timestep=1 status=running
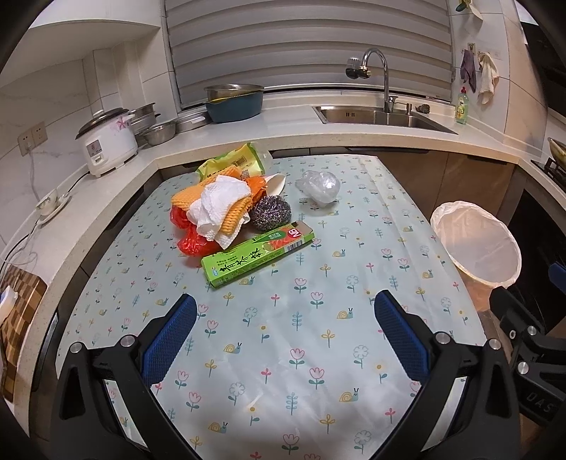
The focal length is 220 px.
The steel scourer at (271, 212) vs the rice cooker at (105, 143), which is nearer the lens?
steel scourer

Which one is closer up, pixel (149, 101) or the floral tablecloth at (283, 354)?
floral tablecloth at (283, 354)

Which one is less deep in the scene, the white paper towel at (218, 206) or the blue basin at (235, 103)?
white paper towel

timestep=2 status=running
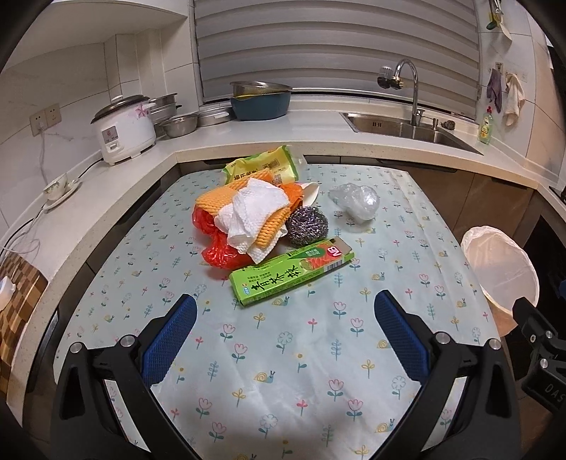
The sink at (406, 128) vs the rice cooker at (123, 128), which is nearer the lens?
rice cooker

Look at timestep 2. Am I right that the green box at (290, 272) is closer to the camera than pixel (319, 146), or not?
Yes

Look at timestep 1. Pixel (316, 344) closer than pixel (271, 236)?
Yes

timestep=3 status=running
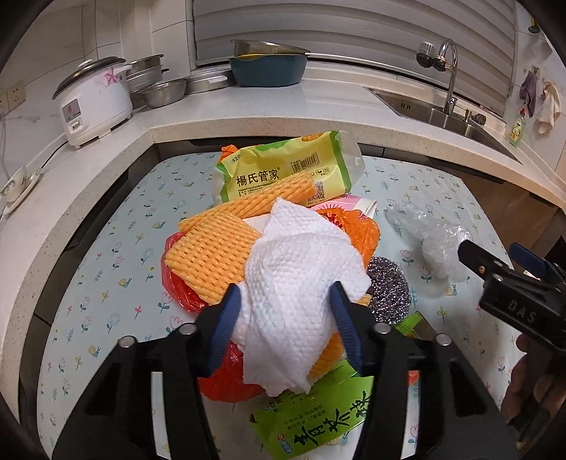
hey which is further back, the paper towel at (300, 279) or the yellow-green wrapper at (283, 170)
yellow-green wrapper

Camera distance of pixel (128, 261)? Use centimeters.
23.0

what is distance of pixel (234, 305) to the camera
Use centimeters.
10.4

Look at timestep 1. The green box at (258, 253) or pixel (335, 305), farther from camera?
green box at (258, 253)

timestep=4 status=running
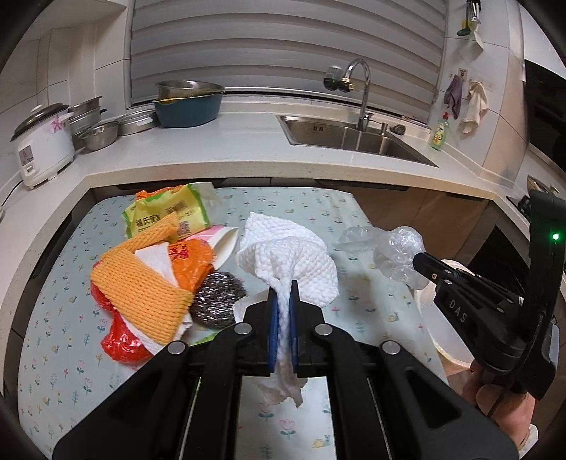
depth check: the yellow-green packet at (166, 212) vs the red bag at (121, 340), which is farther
yellow-green packet

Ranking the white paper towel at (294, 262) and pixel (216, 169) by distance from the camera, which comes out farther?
pixel (216, 169)

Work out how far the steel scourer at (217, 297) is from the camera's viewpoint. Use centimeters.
23.4

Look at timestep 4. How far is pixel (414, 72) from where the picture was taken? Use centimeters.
80.6

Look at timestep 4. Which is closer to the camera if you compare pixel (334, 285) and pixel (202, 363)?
pixel (202, 363)

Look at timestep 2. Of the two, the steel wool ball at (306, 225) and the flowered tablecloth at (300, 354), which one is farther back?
steel wool ball

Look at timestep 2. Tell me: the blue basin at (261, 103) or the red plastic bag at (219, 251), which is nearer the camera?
red plastic bag

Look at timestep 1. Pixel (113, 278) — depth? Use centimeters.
31.5

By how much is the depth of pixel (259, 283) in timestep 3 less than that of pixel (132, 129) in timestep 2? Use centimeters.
45.6

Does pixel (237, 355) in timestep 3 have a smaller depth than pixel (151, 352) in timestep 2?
No

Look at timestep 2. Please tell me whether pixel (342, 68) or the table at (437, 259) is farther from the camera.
pixel (342, 68)

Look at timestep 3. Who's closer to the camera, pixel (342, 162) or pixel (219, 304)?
pixel (219, 304)

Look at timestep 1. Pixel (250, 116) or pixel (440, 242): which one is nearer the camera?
pixel (440, 242)

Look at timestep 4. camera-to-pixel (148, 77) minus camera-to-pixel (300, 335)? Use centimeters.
61.8

